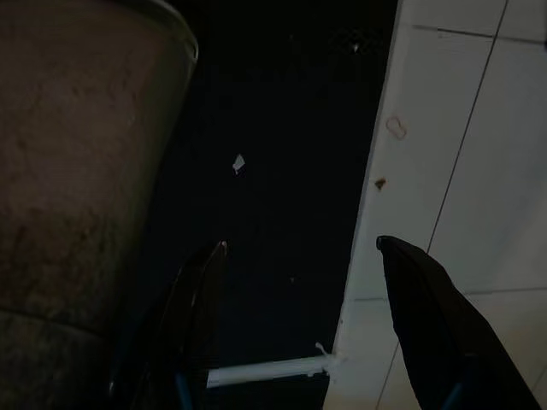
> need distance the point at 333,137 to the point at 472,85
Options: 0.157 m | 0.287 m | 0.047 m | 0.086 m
0.287 m
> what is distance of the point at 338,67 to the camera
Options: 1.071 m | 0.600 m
0.600 m
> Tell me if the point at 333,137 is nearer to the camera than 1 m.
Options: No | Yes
Yes
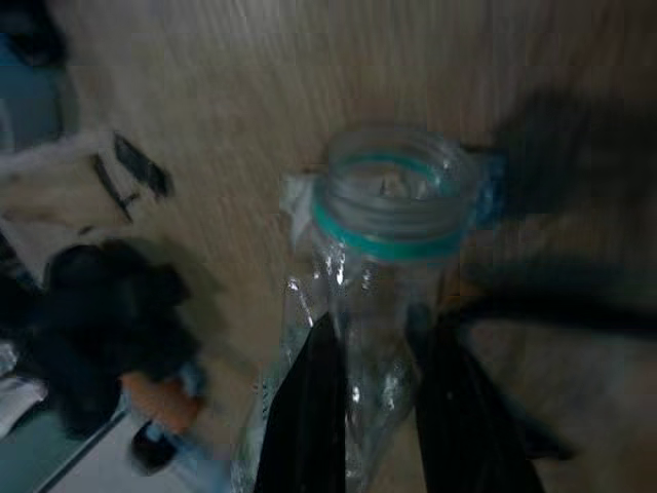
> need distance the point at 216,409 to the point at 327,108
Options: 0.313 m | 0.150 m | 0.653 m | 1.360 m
0.313 m
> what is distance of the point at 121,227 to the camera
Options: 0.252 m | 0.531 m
0.252 m
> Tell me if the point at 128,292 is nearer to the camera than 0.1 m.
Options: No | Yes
No
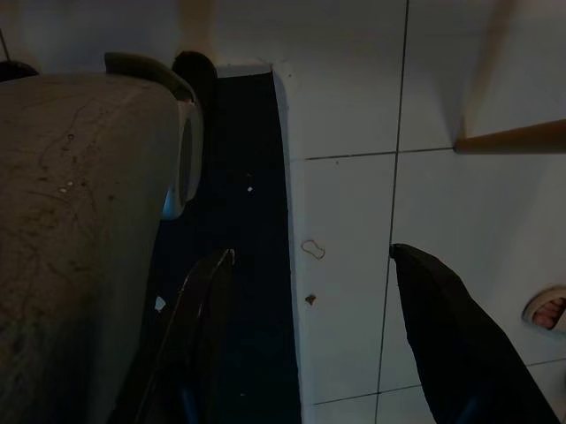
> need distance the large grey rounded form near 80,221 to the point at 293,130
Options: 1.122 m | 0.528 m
0.528 m
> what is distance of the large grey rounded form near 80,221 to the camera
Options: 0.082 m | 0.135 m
0.082 m
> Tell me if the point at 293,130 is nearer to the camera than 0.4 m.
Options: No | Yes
No
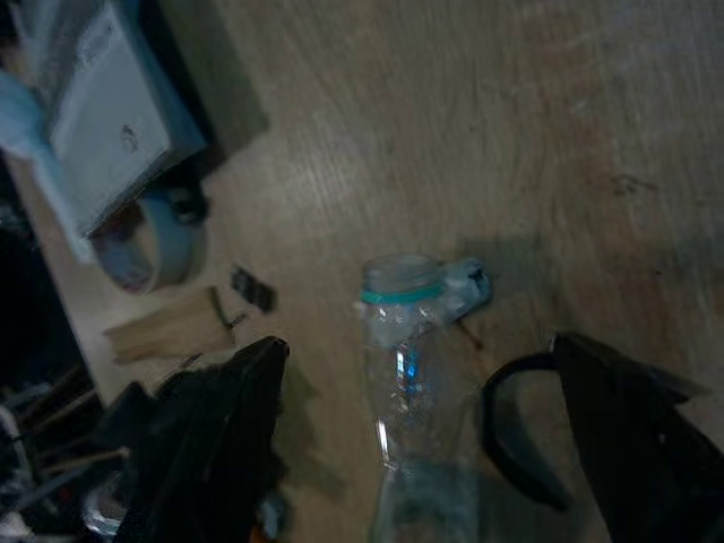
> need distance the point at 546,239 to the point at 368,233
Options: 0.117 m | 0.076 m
0.076 m
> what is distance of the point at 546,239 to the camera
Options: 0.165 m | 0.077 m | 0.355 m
0.165 m
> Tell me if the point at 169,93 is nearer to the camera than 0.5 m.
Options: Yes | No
Yes
